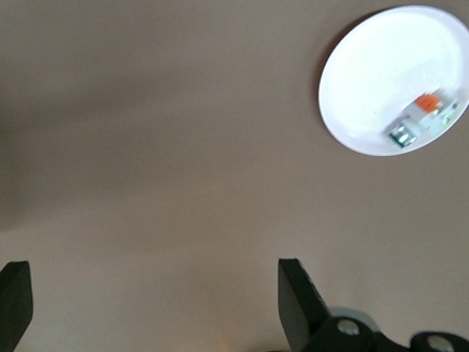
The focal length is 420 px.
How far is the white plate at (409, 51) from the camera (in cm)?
46.7
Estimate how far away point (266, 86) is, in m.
0.511
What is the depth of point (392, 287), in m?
0.644
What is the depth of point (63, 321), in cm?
67.2
